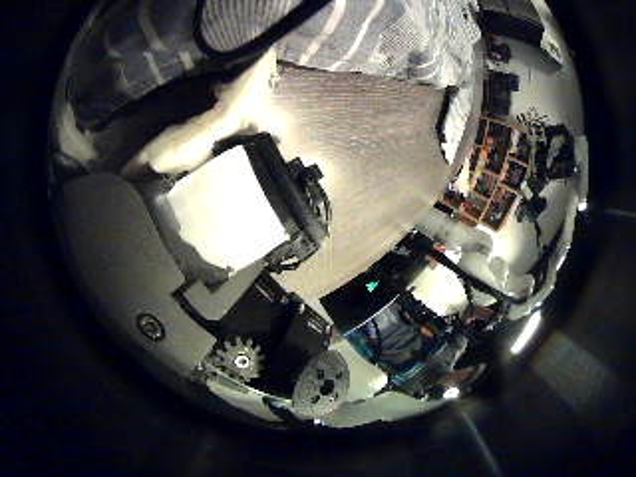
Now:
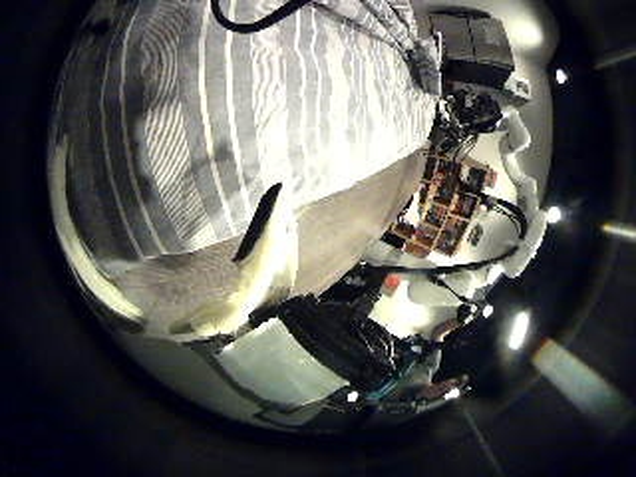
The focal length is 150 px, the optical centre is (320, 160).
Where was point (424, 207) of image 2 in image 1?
[474, 175]
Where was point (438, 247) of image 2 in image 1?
[485, 220]
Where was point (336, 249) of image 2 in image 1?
[393, 213]
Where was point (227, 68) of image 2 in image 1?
out of view
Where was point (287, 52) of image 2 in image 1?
out of view
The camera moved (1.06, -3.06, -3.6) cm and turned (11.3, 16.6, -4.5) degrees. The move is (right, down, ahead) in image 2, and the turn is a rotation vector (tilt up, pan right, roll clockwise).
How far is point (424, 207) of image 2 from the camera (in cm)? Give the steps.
Same point in image 1: (474, 175)
Lens distortion: too large to triangulate
Depth ≈ 200.1 cm
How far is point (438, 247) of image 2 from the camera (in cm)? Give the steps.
Same point in image 1: (485, 220)
Lens distortion: too large to triangulate
Depth ≈ 186.2 cm
